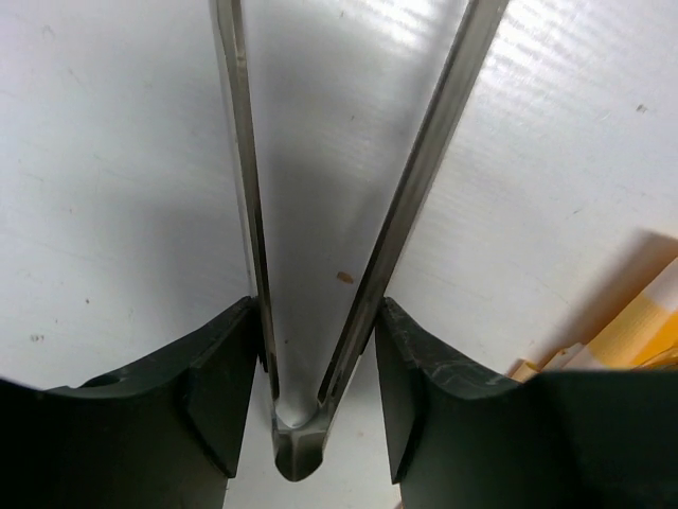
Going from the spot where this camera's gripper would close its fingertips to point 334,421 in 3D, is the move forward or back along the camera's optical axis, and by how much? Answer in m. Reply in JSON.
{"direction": "forward", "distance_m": 0.025}

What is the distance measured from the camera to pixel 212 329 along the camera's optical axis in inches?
4.31

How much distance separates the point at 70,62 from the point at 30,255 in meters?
0.067

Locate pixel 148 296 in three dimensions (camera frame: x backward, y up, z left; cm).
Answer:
(-14.6, -1.3, 6.4)

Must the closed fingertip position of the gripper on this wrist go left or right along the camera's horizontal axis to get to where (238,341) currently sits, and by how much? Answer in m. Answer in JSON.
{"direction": "left", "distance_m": 0.021}

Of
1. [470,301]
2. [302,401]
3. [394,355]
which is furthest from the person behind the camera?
[302,401]

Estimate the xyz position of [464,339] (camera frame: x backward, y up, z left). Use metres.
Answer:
(-0.156, -0.030, -0.050)

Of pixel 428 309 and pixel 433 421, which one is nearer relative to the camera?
pixel 433 421

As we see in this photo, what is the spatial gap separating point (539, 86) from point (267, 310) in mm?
110

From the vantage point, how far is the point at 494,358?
0.159 m

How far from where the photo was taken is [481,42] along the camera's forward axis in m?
0.109

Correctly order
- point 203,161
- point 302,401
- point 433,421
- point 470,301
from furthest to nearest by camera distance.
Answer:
point 302,401
point 470,301
point 203,161
point 433,421

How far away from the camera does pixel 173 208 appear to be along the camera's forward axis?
0.131 m

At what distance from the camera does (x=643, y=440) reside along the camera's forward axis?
31 millimetres

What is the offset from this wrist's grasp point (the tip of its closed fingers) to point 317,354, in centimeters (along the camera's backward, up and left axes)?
(-0.9, -2.0, 0.0)

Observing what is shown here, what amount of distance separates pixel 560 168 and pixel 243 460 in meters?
0.174

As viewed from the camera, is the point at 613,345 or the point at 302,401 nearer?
the point at 613,345

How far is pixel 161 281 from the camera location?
143mm

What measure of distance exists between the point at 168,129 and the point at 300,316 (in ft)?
0.245

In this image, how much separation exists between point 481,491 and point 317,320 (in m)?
0.103

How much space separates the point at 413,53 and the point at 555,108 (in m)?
0.044

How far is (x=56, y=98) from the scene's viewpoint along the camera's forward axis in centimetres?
11.5

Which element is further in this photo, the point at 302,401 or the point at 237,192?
the point at 302,401

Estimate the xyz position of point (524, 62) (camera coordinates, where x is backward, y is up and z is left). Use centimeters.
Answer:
(-11.1, 5.3, -5.2)

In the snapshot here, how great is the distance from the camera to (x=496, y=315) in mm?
150

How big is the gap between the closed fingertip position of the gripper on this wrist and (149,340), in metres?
0.065

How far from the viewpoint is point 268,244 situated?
0.448ft
